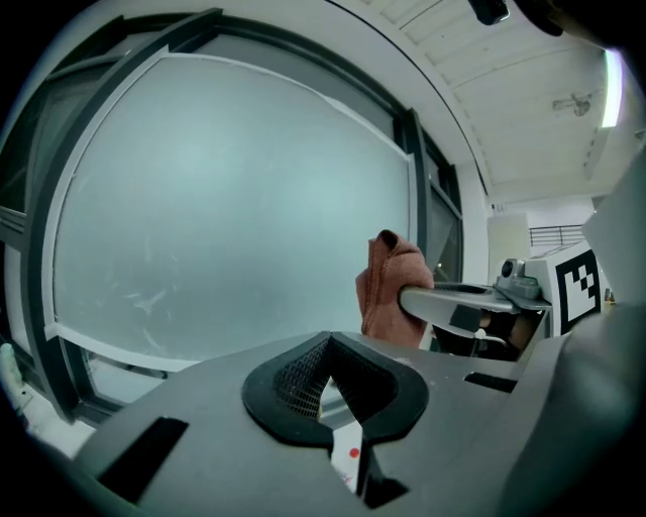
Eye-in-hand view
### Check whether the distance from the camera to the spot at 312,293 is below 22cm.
No

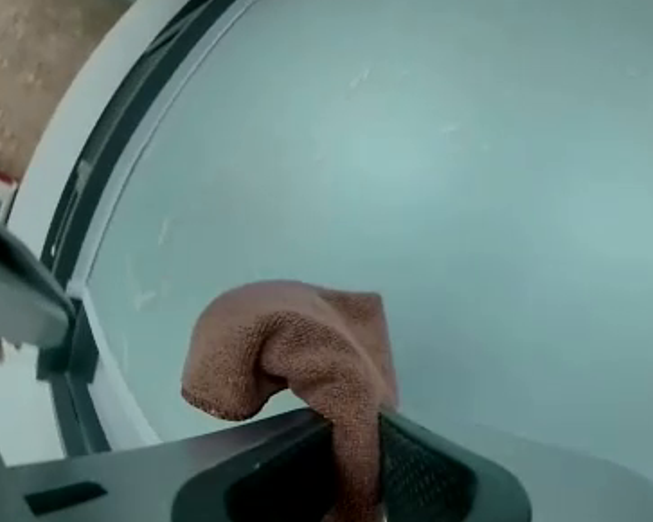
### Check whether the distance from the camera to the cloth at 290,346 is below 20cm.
Yes

